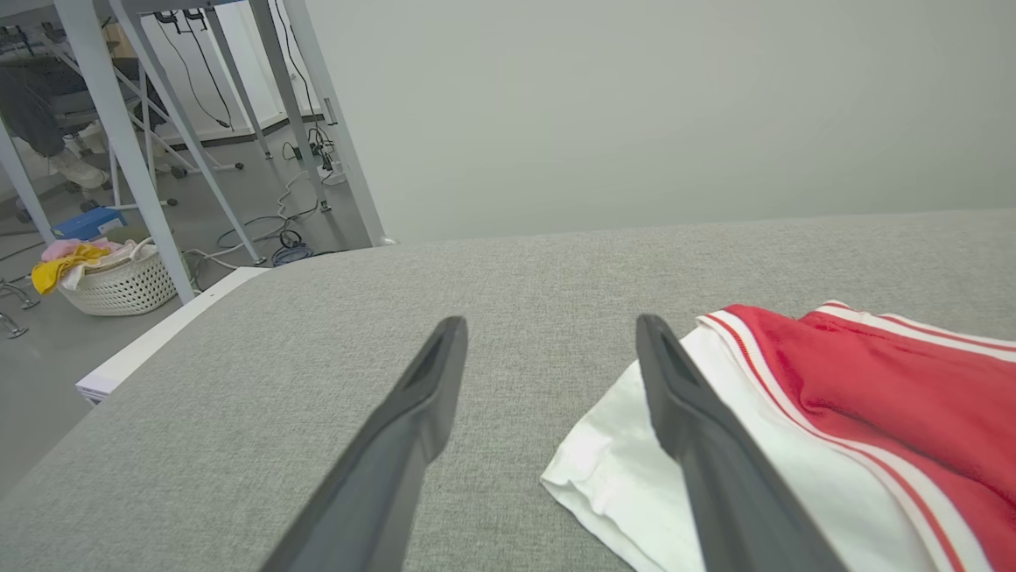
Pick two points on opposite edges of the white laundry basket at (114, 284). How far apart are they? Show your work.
True size ≈ 13.2 cm
Edge pixels: (106, 267), (130, 315)
Size in pixels = √((130 - 106)² + (315 - 267)²) = 54 px
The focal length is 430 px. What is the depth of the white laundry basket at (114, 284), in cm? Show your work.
Distance from the camera = focal length × true size / size in pixels = 430 × 13.2 / 54 = 105.1 cm
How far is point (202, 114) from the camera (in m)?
2.256
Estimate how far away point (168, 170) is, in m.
2.196
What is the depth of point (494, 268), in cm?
33.6
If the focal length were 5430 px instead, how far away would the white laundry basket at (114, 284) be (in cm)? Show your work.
Distance from the camera = focal length × true size / size in pixels = 5430 × 13.2 / 54 = 1327.3 cm
